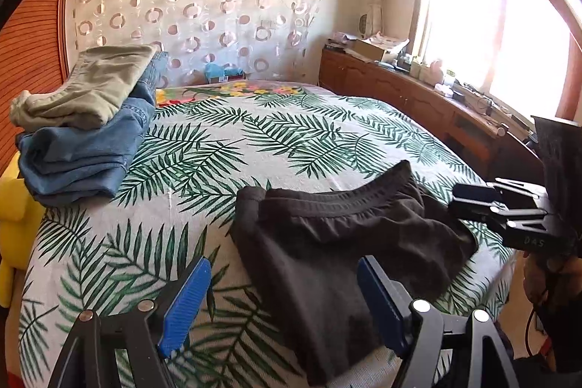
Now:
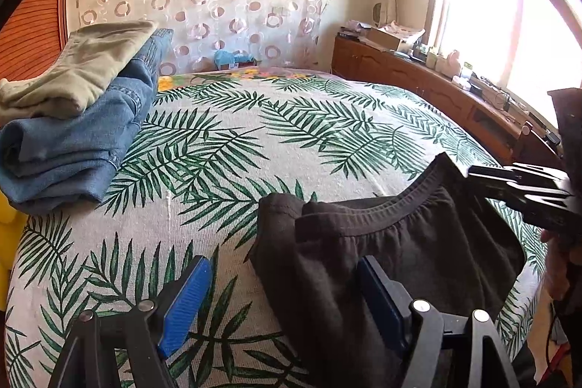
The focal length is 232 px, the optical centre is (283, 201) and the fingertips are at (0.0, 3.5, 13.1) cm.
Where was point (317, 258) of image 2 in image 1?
[276, 231]
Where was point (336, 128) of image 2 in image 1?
[305, 138]
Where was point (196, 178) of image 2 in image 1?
[191, 179]
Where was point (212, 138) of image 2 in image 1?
[203, 148]
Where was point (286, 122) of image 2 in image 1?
[263, 135]
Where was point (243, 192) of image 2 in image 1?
[226, 189]
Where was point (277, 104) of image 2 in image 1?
[257, 119]
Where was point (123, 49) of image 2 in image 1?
[130, 73]
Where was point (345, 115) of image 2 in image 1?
[315, 127]
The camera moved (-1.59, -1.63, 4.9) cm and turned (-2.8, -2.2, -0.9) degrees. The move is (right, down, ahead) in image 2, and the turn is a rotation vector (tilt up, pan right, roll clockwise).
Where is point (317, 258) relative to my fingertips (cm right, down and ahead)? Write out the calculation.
Same point in image 1: (276, 231)
Lens distortion: small
Corrected for the turn = (276, 231) rotated by (2.8, 2.2, 0.9) degrees = (285, 219)
Parallax in y = 219 - 258 = -39 px
Pixels from centre = 219 - 201 = 18 px
Depth = (focal length * move down - pixels from centre * move ahead) / parallax = (232 * (-1.63) - 18 * 4.9) / (-39) = (-378.16 - 88.2) / (-39) = -466.36 / (-39) = 12.0 cm
Right of the camera = (x - centre x) * depth / focal length = (317 - 283) * 12.0 / 232 = 1.8 cm
Down from the camera = (y - centre y) * depth / focal length = (258 - 201) * 12.0 / 232 = 2.9 cm
From the fingertips = (right, down, depth) - fingertips = (1.8, 2.9, 12.0) - (0.0, 3.5, 13.1) = (1.8, -0.6, -1.1) cm
If I closed now, would that point be between the fingertips? yes
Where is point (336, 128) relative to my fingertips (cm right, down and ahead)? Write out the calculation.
Same point in image 1: (305, 138)
Lens distortion: too large to triangulate
Depth by eye: about 23.9 cm
Right of the camera: about 5.7 cm
Down from the camera: about -8.1 cm
From the fingertips = (right, down, depth) - fingertips = (5.7, -8.1, 23.9) - (0.0, 3.5, 13.1) = (5.7, -11.6, 10.8) cm
If I closed now, would that point be between the fingertips? no
